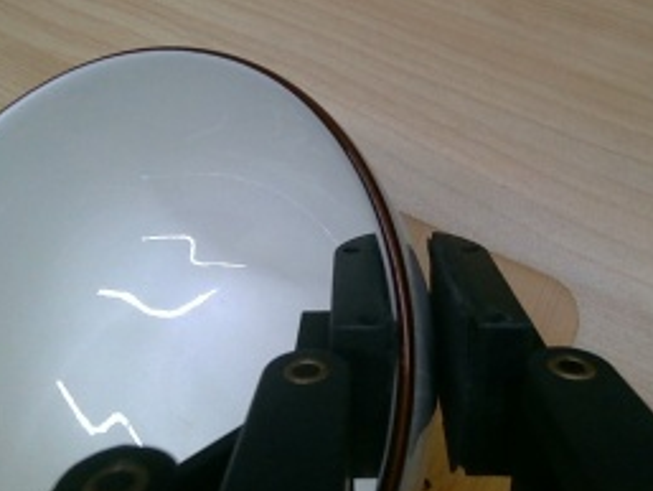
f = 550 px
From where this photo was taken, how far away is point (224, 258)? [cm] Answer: 17.5 cm.
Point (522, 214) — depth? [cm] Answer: 18.2 cm.
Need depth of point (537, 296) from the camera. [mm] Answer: 169 mm.
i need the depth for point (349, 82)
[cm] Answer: 20.6 cm.
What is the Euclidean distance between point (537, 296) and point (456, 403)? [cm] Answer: 10.1 cm.
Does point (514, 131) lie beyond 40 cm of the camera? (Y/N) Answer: N.
